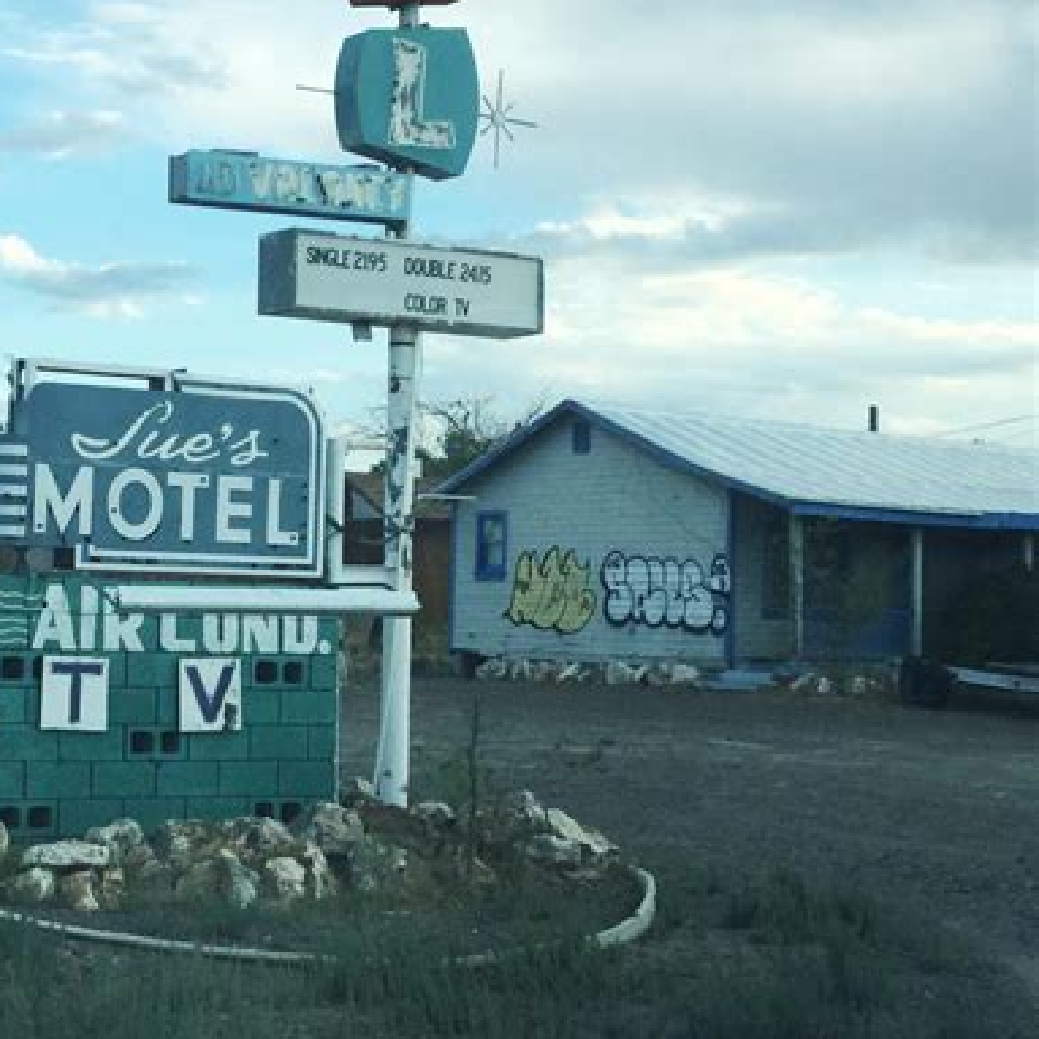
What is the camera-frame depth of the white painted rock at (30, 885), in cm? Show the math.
Opposite edges: (11, 886), (56, 886)
Actual span across the view ≈ 24.0 cm
Span in the image = 56 - 11 = 45 px
Focal length ≈ 2250 px
Distance from the camera = focal length * actual span / span in the image = 2250 * 24.0 / 45 = 1200.0 cm
